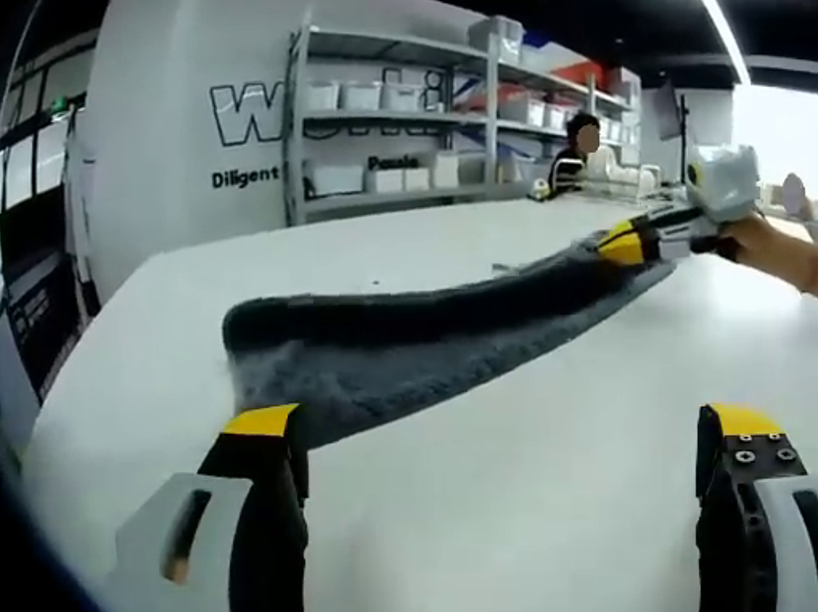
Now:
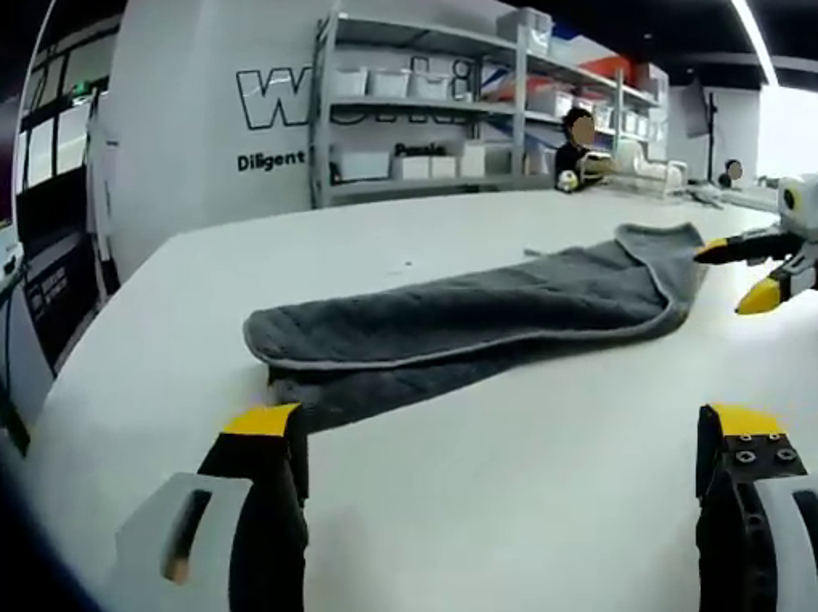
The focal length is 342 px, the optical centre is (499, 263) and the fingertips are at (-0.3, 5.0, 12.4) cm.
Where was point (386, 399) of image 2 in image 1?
[377, 411]
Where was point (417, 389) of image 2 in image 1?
[407, 400]
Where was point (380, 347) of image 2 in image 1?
[366, 358]
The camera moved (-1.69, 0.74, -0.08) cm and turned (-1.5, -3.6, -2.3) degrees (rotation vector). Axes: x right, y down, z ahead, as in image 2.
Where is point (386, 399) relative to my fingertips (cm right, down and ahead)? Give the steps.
In image 1: (377, 411)
Lens distortion: too large to triangulate
Depth by eye ~ 18.8 cm
Right of the camera ~ -6.9 cm
Down from the camera ~ 8.3 cm
Offset = (right, down, depth) - fingertips = (-6.9, 8.3, 18.8) - (-0.3, 5.0, 12.4) = (-6.6, 3.3, 6.4) cm
Would closing now pinch that exact spot? no
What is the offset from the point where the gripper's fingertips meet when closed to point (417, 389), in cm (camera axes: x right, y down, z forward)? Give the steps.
In image 1: (407, 400)
Lens distortion: too large to triangulate
Depth by eye ~ 19.8 cm
Right of the camera ~ -5.1 cm
Down from the camera ~ 7.8 cm
Offset = (right, down, depth) - fingertips = (-5.1, 7.8, 19.8) - (-0.3, 5.0, 12.4) = (-4.8, 2.8, 7.4) cm
Would closing now pinch that exact spot? no
